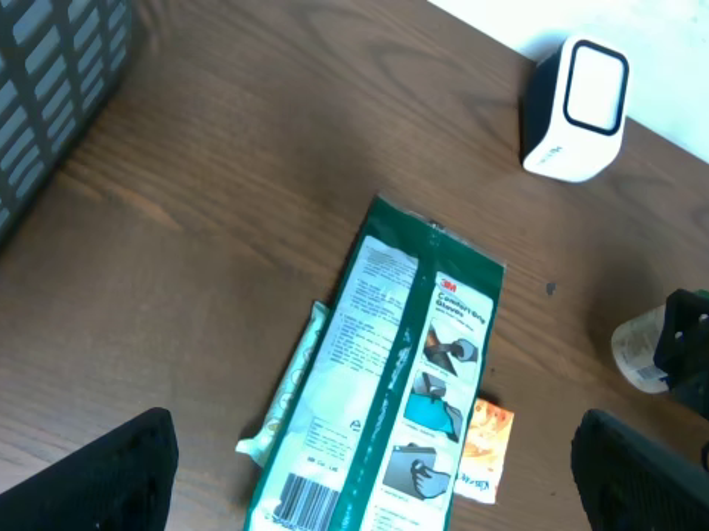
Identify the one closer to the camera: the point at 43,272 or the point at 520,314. It's the point at 43,272.
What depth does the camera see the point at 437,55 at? About 0.511 m from the camera.
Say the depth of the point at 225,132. Approximately 0.409 m.
